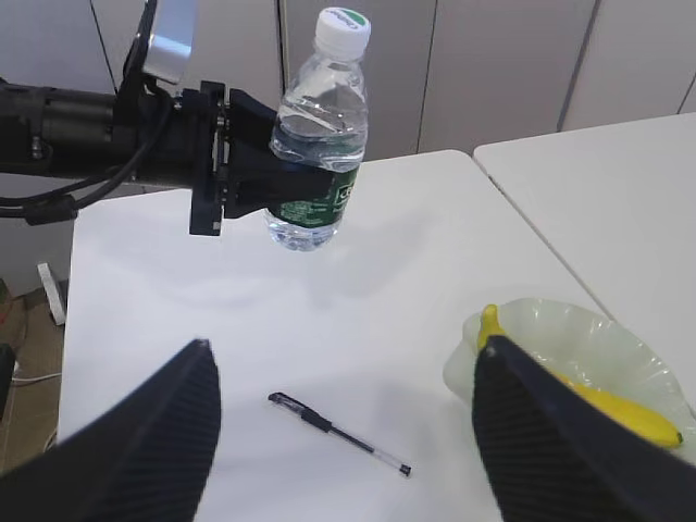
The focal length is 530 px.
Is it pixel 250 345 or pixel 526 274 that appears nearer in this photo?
pixel 250 345

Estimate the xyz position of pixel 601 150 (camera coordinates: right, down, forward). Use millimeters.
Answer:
(430, -152, 918)

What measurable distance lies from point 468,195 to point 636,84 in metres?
0.84

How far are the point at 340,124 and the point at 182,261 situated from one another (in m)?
0.40

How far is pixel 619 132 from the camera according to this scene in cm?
96.7

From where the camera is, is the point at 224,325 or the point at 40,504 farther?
the point at 224,325

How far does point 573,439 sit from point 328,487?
446mm

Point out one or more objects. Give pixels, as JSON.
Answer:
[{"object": "clear bottle", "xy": [318, 131]}]

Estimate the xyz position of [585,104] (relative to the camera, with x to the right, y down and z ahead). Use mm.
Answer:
(684, -392, 1562)

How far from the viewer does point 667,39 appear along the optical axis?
4.071 feet

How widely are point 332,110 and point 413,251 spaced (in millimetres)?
379

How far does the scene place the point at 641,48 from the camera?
132.3cm

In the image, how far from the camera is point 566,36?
57.77 inches

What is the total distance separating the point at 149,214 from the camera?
2.486 feet

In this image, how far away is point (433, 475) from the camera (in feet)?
1.60

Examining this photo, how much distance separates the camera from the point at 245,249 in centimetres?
70.8

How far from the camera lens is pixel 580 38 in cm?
148.0

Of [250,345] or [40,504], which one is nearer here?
[40,504]
